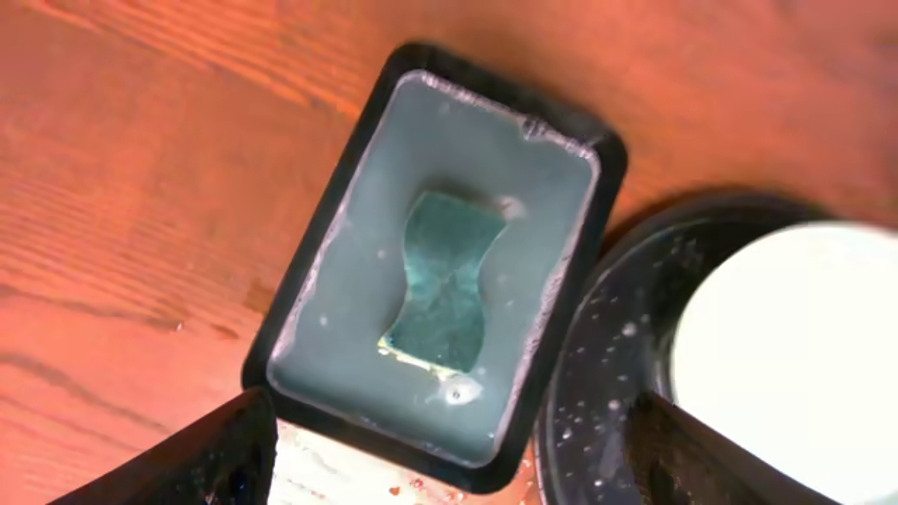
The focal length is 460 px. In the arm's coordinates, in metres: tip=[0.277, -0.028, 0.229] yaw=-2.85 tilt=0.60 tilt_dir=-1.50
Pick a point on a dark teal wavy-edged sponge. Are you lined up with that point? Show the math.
Dark teal wavy-edged sponge: pixel (448, 281)
Spot straight below the gripper: (401, 343)
Error right in the image ≈ 0.031 m
Error up in the image ≈ 0.043 m
Image right, in the arm's axes = (cos(yaw), sin(yaw)) = (cos(-2.85), sin(-2.85)) = (-0.958, -0.287)
Image up, in the arm's axes = (-sin(yaw), cos(yaw)) = (0.287, -0.958)
Move = error right · image right + error up · image up = 0.031 · (-0.958, -0.287) + 0.043 · (0.287, -0.958) = (-0.017, -0.050) m
Goal = tip + move = (0.277, -0.028) + (-0.017, -0.050) = (0.260, -0.078) m
Distance to move = √((-0.017)² + (-0.050)²) = 0.053 m
Lined up (within 0.02 m)? 0.053 ≥ 0.02, so no
